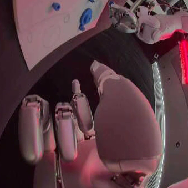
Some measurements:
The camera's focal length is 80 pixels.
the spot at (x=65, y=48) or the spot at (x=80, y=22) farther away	spot at (x=65, y=48)
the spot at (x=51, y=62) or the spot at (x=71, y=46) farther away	spot at (x=71, y=46)
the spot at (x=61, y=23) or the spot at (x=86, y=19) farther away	spot at (x=86, y=19)
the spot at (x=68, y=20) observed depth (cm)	18.1
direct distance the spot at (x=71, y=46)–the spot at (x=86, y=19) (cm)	13.9
